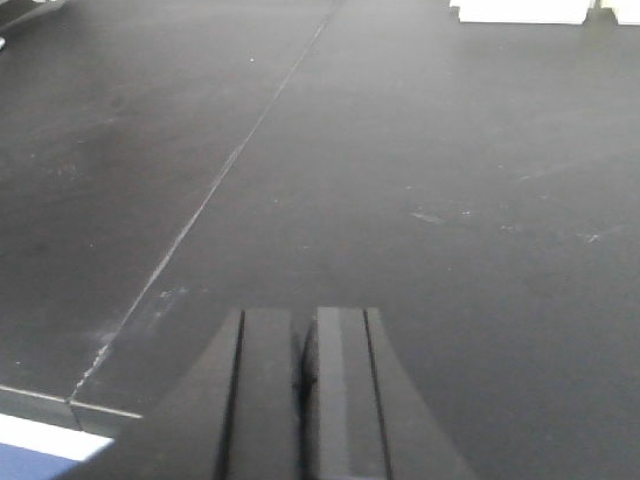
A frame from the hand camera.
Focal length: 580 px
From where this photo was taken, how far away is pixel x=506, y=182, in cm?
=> Around 38.8 cm.
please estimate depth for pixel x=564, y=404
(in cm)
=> Around 25.4 cm.
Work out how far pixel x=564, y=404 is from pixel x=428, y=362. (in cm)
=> Around 5.9 cm.
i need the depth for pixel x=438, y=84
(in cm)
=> Around 51.3 cm.
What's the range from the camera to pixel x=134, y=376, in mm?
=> Around 277 mm.
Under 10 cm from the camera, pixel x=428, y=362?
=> No.
